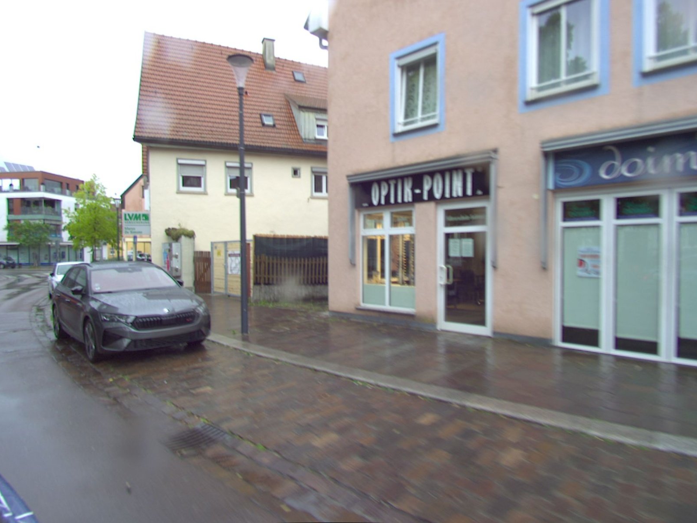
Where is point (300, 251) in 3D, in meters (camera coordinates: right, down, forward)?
(-1.49, -0.30, 13.46)

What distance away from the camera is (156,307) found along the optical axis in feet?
20.8

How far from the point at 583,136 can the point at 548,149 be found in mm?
504

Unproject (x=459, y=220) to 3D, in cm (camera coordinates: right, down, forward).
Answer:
(197, -71, 779)

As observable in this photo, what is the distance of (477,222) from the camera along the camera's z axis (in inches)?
293

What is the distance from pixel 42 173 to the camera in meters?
59.1

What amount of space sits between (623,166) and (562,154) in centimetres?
82

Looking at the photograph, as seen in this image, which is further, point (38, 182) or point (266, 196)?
point (38, 182)

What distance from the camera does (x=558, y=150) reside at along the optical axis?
6.46 m

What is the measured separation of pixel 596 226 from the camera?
6.32m

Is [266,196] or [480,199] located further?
[266,196]

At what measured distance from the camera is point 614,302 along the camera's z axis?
6171mm

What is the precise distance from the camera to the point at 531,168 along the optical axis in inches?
268

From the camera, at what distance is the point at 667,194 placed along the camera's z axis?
5.75m

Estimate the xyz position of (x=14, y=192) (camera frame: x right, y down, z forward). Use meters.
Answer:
(-45.77, -9.20, 57.91)

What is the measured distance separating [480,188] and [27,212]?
68.8 metres

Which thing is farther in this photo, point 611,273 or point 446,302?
point 446,302

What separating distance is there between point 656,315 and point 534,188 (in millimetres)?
2322

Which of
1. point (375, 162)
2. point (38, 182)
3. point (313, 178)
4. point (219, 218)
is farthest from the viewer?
point (38, 182)

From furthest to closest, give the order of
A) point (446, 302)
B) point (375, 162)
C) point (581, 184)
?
point (375, 162) > point (446, 302) > point (581, 184)

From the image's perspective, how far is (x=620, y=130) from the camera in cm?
581

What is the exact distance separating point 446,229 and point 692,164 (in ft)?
11.4

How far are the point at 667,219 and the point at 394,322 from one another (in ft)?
15.0
